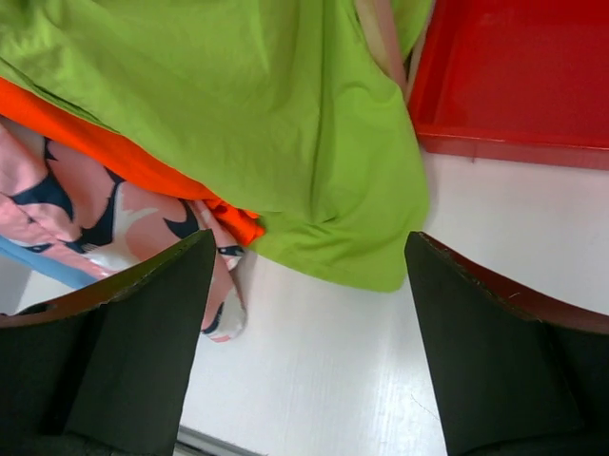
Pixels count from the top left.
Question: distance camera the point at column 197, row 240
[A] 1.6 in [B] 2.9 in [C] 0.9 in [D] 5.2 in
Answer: D

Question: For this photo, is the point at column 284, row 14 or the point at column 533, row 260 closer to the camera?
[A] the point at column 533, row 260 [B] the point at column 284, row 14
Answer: B

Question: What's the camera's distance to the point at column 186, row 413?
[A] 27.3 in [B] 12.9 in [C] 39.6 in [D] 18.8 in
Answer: D

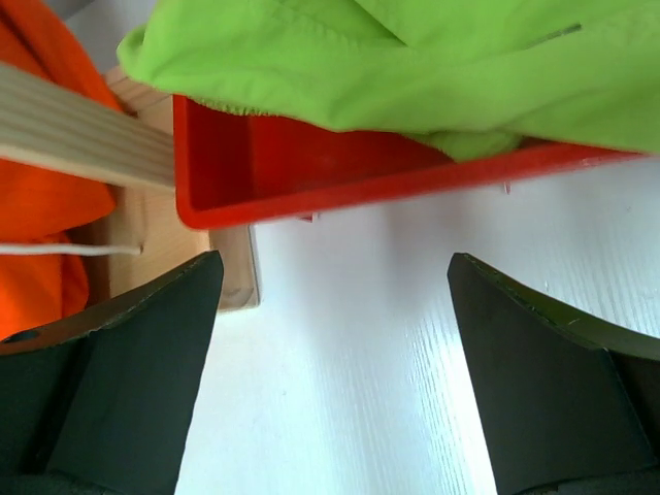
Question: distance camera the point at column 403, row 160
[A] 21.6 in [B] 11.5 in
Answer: B

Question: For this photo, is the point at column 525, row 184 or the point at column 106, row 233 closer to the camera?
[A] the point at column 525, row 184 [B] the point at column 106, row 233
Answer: A

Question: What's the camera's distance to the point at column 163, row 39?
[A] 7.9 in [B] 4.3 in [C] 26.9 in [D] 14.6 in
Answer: A

